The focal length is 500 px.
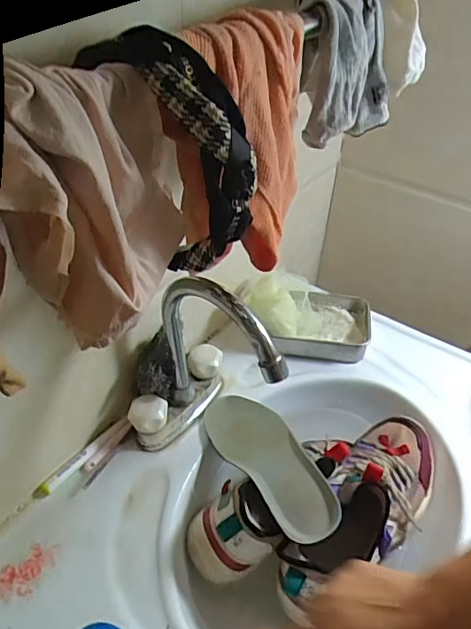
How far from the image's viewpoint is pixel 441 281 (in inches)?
31.89

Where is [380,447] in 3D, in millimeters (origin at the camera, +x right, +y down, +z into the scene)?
(159, 147, 552)

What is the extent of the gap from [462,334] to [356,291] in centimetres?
18.7

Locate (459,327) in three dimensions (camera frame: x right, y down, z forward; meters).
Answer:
(0.365, 0.021, 0.818)

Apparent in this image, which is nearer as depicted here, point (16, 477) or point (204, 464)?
point (16, 477)

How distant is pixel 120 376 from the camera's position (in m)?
0.576

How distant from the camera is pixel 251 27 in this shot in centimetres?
32.8

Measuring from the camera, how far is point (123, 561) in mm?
486

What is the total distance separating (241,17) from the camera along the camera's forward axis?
0.334 meters

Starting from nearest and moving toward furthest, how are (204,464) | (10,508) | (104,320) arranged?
(104,320)
(10,508)
(204,464)

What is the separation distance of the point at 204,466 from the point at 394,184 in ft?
1.645

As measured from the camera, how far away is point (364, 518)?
0.562m

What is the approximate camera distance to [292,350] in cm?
67.3

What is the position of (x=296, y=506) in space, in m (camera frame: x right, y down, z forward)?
(0.057, 0.179, 0.468)

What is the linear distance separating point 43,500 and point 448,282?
2.159 feet

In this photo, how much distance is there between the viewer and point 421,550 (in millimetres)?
551

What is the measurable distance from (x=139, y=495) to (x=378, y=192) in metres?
0.557

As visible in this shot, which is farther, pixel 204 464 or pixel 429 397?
pixel 429 397

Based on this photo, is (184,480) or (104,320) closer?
(104,320)

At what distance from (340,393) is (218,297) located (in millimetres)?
290

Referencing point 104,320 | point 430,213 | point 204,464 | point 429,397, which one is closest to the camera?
point 104,320

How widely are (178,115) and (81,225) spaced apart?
0.082m

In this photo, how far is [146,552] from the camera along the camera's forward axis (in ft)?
1.617
